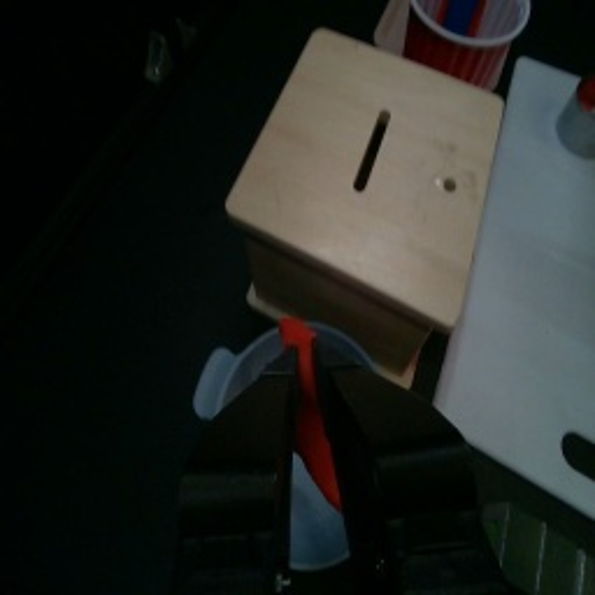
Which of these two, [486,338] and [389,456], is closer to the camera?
[389,456]

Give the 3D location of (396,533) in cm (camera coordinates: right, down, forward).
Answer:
(1.9, 3.4, 6.9)

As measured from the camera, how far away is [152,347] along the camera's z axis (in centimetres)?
32.9

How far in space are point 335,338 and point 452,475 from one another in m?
0.216

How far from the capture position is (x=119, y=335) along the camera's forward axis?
1.093 feet

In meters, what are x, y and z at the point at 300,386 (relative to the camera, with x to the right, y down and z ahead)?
(0.001, 0.025, 0.138)

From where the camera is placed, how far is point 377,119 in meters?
0.271

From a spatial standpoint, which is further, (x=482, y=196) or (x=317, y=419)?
(x=482, y=196)

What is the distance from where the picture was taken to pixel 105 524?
279mm

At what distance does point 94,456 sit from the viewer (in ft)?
0.975

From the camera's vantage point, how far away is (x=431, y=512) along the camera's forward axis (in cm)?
7.1

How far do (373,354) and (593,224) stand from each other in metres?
0.247

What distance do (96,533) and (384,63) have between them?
14.08 inches

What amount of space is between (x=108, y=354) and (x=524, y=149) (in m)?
0.442

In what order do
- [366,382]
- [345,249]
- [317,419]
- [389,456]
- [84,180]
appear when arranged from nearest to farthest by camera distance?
[389,456] < [366,382] < [317,419] < [345,249] < [84,180]

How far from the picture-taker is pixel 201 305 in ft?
1.120

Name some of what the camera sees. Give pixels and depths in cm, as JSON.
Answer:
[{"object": "dough", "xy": [303, 410], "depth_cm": 13.7}, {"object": "bowl", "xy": [228, 384], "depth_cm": 26.3}]

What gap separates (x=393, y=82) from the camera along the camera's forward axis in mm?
282
